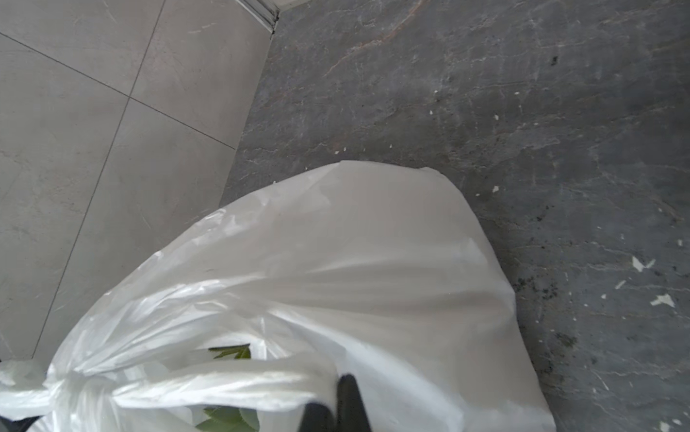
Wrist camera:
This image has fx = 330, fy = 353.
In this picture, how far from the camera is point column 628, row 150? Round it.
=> Point column 628, row 150 sits about 25 cm away.
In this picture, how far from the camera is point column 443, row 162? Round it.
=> Point column 443, row 162 sits about 34 cm away.
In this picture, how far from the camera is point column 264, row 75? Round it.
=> Point column 264, row 75 sits about 61 cm away.
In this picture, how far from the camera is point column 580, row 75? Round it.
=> Point column 580, row 75 sits about 28 cm away.
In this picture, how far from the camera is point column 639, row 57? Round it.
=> Point column 639, row 57 sits about 26 cm away.
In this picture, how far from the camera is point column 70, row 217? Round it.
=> Point column 70, row 217 sits about 51 cm away.
